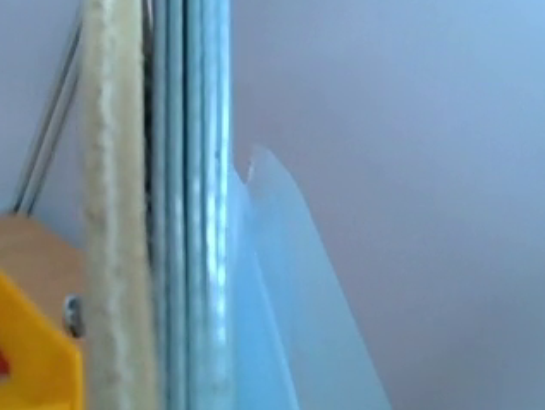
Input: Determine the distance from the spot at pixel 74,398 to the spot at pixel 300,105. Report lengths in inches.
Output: 18.1 in
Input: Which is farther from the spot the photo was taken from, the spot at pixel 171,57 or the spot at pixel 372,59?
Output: the spot at pixel 372,59
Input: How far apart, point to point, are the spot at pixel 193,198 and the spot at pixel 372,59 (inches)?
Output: 30.6 in
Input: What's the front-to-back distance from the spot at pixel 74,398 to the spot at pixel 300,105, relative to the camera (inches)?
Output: 11.8 in
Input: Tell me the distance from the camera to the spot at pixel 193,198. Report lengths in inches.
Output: 2.6 in
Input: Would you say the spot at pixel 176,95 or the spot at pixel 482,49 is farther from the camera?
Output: the spot at pixel 482,49
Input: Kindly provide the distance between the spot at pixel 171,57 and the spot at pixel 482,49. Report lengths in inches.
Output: 29.7 in
